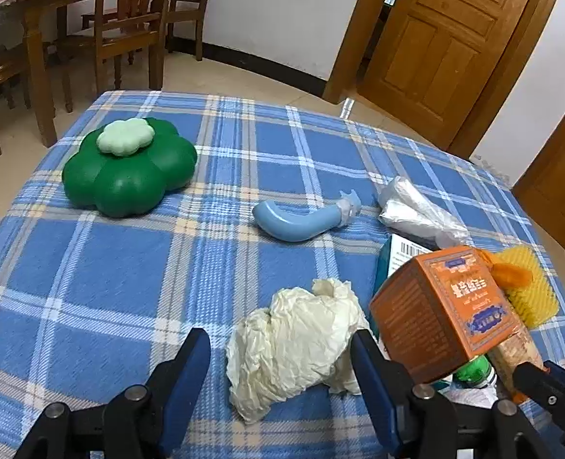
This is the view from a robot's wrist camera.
<question>Work out which of the spot at x=290, y=401 and the spot at x=177, y=90 is closer to the camera. Format: JSON</question>
<answer>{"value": "spot at x=290, y=401"}</answer>
<question>Work out which of the spot at x=372, y=447 and the spot at x=487, y=63 is closer to the camera. Format: JSON</question>
<answer>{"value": "spot at x=372, y=447"}</answer>
<question>Work out which of the spot at x=307, y=90 and the spot at x=130, y=37 is closer to the camera. Format: JSON</question>
<answer>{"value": "spot at x=130, y=37"}</answer>
<question>Distance of the spot at x=294, y=449 from the lens (cm)? Format: JSON</question>
<answer>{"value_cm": 10.5}</answer>
<question>how far apart the spot at x=487, y=63 and the spot at x=307, y=90
(Unit: cm) Format: JSON</question>
<answer>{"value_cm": 119.2}</answer>
<question>Based on this photo, what's the distance between the spot at x=130, y=37 and the spot at x=372, y=447 (cm)? Format: JSON</question>
<answer>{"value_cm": 142.3}</answer>
<question>dist the spot at x=294, y=449 to the spot at x=177, y=90 (cm)? Format: JSON</question>
<answer>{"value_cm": 178.4}</answer>
